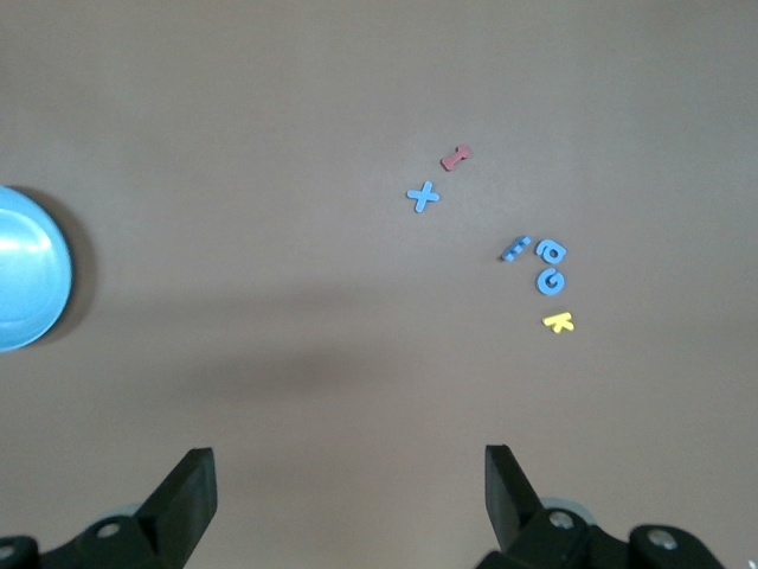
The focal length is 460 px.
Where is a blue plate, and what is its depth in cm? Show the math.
Pixel: (36, 260)
Edge pixels: (36, 204), (36, 339)
Size in pixels = 339 - 204 = 135 px
True size: about 16.0 cm
Depth = focal length * true size / size in pixels = 460 * 16.0 / 135 = 54.5 cm
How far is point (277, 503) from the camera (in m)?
0.595
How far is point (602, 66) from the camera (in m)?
0.536
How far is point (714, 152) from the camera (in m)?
0.547
